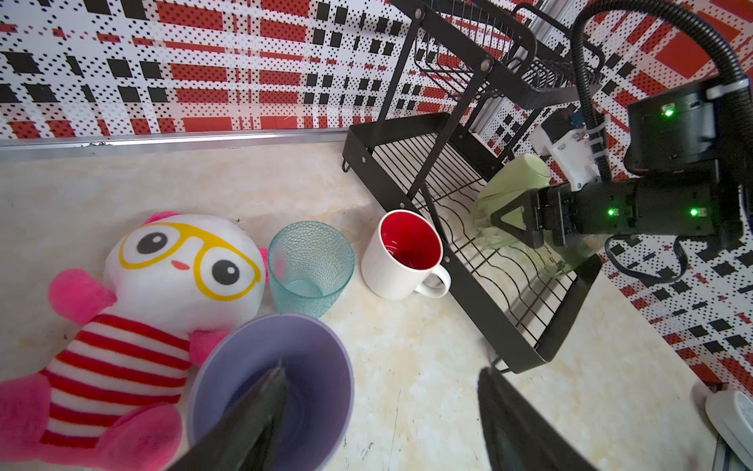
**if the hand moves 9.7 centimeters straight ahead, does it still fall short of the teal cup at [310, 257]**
yes

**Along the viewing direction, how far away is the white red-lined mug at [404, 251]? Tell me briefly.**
Approximately 38.1 centimeters.

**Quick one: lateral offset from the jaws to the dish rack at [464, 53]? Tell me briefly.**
8.2 centimeters to the right.

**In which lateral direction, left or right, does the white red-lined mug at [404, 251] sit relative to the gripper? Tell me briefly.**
Should be right.

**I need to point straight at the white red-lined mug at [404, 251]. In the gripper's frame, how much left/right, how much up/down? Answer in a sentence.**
Go 3.4 centimeters to the right and 10.6 centimeters down.

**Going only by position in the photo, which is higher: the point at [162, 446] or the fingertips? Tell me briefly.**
In the photo, the fingertips appear higher than the point at [162, 446].

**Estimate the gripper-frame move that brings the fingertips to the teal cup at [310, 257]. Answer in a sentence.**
Using the gripper's own axes, the move from the fingertips to the teal cup at [310, 257] is 8.0 centimeters to the left, 7.0 centimeters down and 19.3 centimeters forward.

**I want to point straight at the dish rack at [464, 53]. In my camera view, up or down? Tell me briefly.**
Up.

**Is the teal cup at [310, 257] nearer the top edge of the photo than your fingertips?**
Yes.

